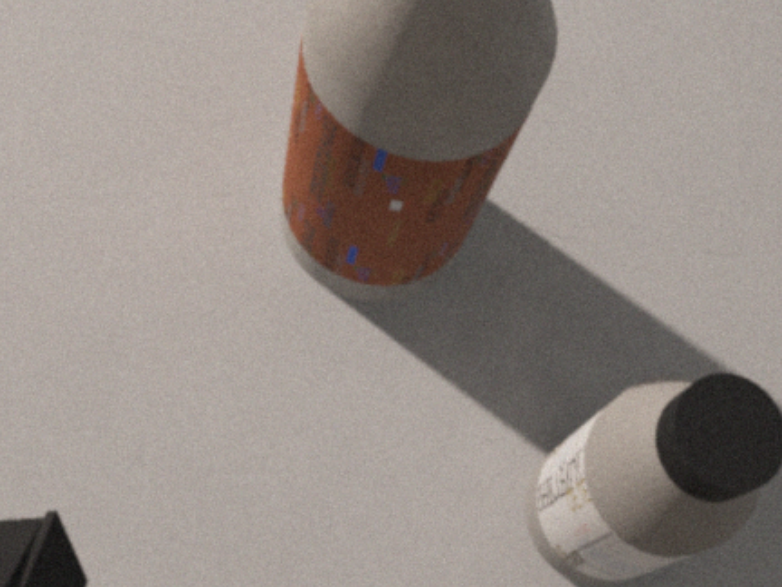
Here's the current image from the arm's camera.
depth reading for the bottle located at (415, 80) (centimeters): 26.0
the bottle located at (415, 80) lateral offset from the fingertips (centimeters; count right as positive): -1.5
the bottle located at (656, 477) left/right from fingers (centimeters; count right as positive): +4.2
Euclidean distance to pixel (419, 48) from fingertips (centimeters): 16.9
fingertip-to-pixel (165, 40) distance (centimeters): 32.7
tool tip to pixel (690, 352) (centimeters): 30.1
